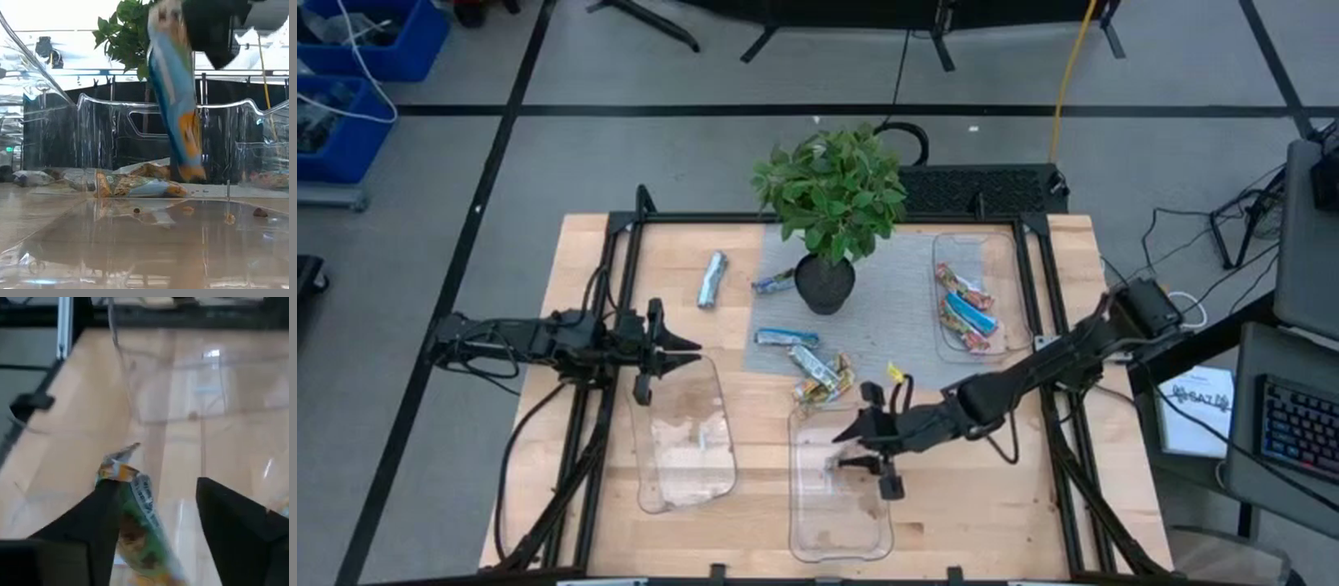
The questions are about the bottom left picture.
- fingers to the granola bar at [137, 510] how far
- about 15 mm
